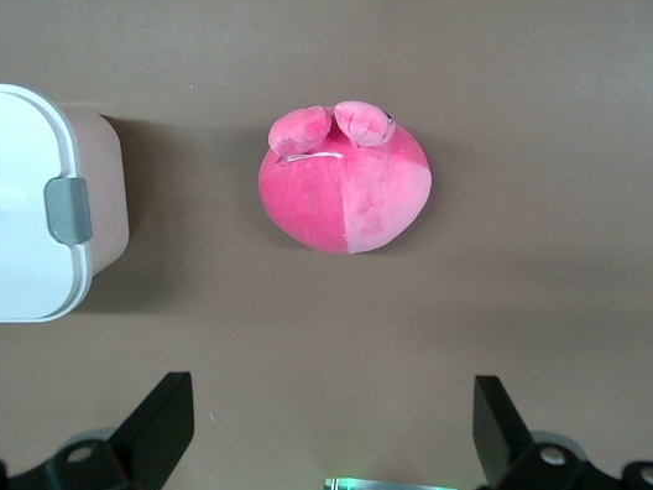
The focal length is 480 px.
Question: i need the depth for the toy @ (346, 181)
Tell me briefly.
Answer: The depth at the toy @ (346, 181) is 0.461 metres.

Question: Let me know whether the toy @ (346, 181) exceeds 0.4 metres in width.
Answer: Nope.

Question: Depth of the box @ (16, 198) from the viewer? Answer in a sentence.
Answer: From where the picture was taken, the box @ (16, 198) is about 0.448 metres away.

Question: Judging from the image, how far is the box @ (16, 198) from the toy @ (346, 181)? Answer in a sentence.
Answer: The 3D distance between the box @ (16, 198) and the toy @ (346, 181) comes to 0.312 metres.

